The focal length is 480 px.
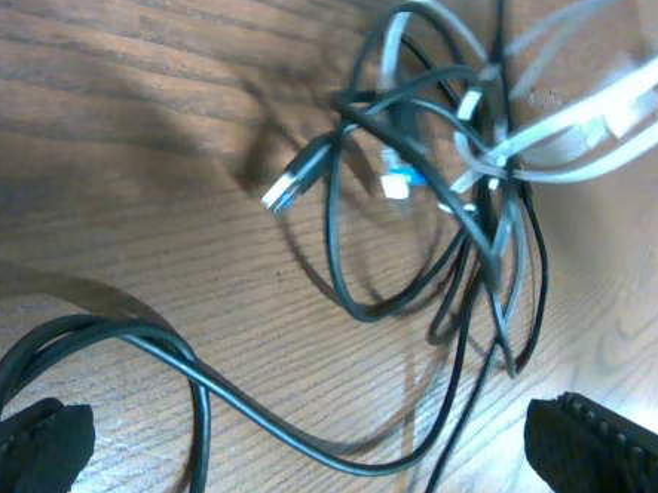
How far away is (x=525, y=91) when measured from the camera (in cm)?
39.5

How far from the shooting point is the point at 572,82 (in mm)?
490

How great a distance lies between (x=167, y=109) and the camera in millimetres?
161

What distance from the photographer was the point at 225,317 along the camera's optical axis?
0.168 m

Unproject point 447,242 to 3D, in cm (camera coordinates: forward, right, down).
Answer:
(28.2, 6.8, -0.2)

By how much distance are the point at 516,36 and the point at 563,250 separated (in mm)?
181

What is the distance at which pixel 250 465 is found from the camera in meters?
0.169

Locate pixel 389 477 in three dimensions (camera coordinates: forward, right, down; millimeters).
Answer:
(222, 28, 107)

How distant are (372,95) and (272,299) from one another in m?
0.109

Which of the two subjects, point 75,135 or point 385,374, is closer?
point 75,135

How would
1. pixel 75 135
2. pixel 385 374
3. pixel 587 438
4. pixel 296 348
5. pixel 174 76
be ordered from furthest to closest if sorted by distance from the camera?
1. pixel 385 374
2. pixel 296 348
3. pixel 174 76
4. pixel 75 135
5. pixel 587 438

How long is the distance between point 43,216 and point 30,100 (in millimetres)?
33

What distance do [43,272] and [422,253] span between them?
0.607 feet

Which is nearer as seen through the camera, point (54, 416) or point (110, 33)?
point (54, 416)

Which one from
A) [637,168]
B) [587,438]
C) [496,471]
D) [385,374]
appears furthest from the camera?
[637,168]

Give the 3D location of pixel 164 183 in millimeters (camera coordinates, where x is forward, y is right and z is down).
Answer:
(157, -54, -21)

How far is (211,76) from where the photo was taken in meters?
0.176

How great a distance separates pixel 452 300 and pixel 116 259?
19.3 cm

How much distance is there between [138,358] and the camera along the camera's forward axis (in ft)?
0.474

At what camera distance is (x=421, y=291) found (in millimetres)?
253

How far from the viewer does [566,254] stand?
42.2 cm

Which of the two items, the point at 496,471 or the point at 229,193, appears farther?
the point at 496,471

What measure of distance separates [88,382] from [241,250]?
0.067 metres
